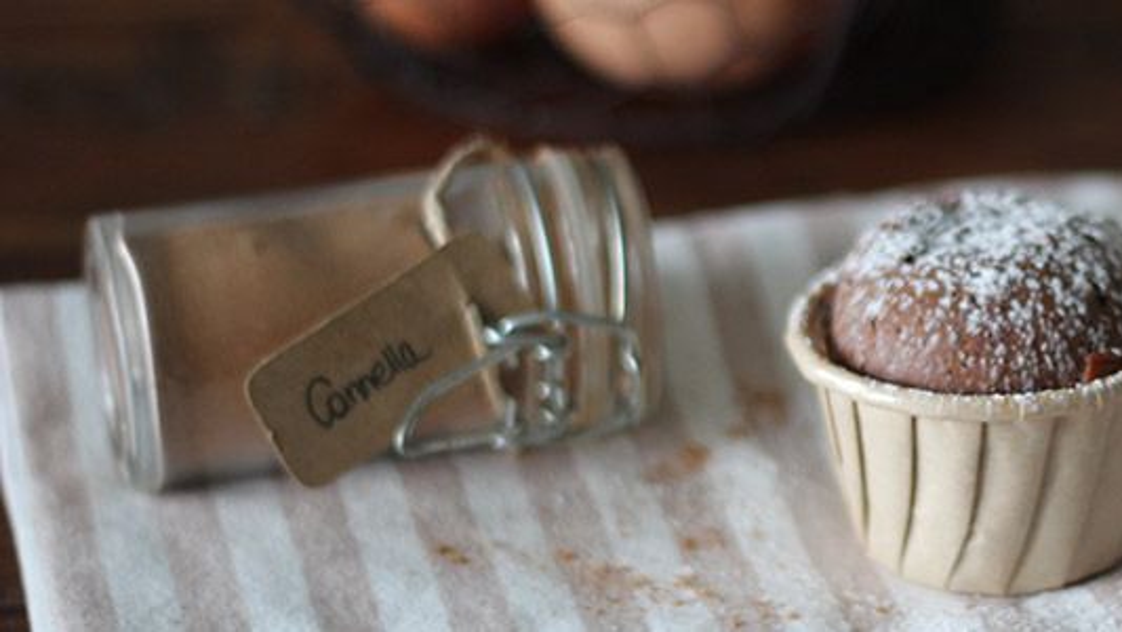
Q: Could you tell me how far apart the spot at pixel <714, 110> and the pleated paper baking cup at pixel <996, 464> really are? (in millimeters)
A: Roughly 228 mm
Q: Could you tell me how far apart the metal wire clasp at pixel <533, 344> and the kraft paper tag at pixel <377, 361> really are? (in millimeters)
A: Roughly 28 mm
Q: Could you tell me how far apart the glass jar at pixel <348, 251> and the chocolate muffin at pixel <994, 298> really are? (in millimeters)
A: Roughly 126 mm
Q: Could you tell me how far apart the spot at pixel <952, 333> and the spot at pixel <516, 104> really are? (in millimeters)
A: Roughly 239 mm
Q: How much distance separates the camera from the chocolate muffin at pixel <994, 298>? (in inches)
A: Roughly 21.7 in
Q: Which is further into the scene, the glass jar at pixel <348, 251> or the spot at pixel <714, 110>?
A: The spot at pixel <714, 110>
